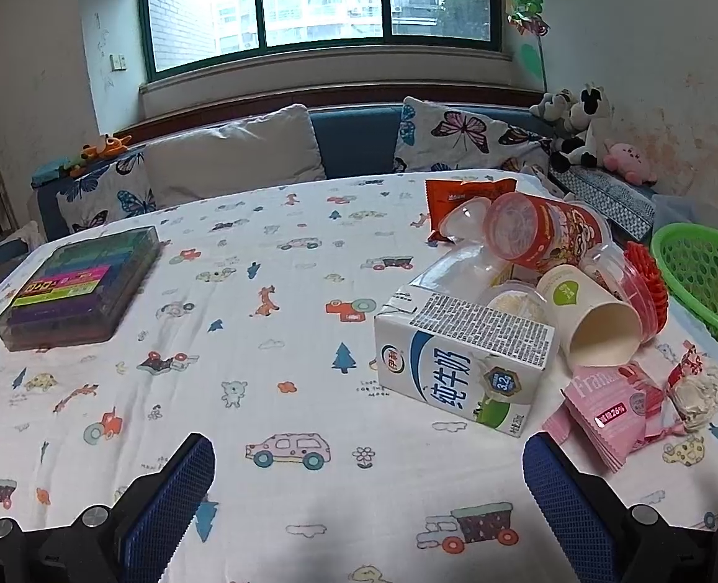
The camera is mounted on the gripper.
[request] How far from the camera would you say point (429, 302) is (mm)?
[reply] 240 millimetres.
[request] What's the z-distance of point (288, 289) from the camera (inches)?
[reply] 15 inches.
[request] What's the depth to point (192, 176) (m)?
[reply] 1.15 metres.
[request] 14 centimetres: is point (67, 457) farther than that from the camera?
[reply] Yes.
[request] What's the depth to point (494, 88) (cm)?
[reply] 154 centimetres.
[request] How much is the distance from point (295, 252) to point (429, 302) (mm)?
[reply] 242 millimetres.
